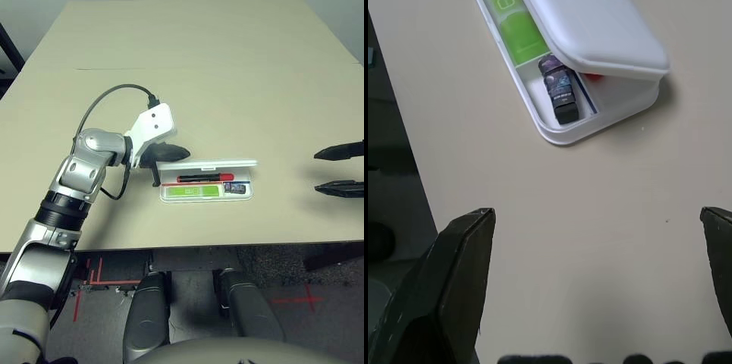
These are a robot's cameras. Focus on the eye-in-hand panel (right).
The dark block @ (559,80) is at a depth of twenty-four centimetres.
